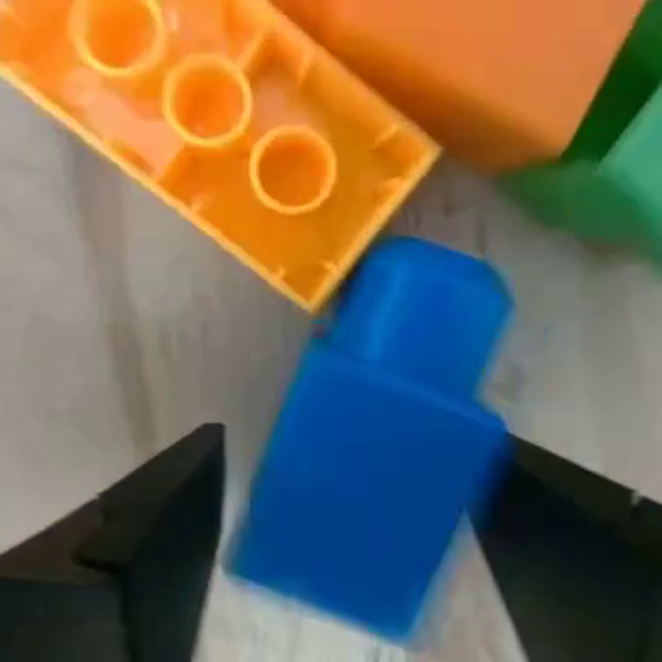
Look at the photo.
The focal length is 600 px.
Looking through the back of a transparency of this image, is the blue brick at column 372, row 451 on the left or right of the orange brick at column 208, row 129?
Left
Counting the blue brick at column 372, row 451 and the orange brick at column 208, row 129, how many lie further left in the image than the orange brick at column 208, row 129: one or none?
None
